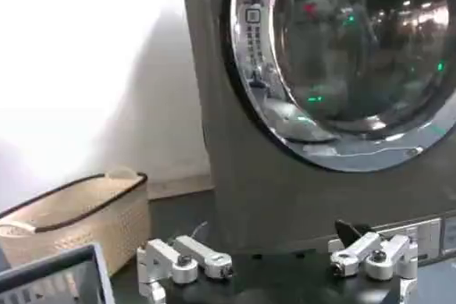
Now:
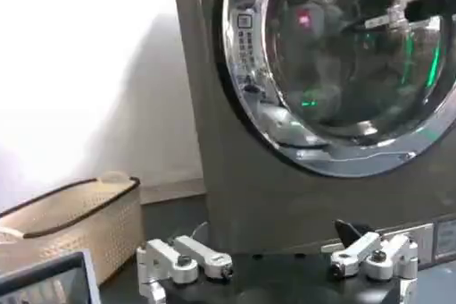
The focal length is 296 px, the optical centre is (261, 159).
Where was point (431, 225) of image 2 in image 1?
[438, 220]
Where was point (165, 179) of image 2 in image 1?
[172, 175]
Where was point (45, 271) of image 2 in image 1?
[57, 263]
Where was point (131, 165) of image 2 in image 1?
[139, 161]
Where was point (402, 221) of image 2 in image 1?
[409, 216]
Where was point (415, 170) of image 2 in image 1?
[422, 165]
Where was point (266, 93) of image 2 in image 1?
[272, 89]
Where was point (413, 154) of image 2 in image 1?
[420, 149]
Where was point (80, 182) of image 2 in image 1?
[89, 178]
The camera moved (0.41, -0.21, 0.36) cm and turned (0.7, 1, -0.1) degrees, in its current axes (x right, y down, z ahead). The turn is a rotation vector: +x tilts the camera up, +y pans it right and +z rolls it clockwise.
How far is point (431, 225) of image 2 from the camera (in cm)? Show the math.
In image 1: (438, 220)
Lens distortion: small
Corrected for the turn = (438, 220) rotated by (-0.7, -1, 0.1) degrees = (431, 223)
Disparity in y = 223 − 225 = -2 px, too small to triangulate
Depth ≈ 70.5 cm
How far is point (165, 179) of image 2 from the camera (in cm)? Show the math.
In image 1: (172, 175)
Lens distortion: small
Corrected for the turn = (172, 175) rotated by (-0.7, -1, 0.1) degrees = (166, 179)
Disparity in x = 166 − 165 = 1 px, too small to triangulate
Depth ≈ 143.9 cm
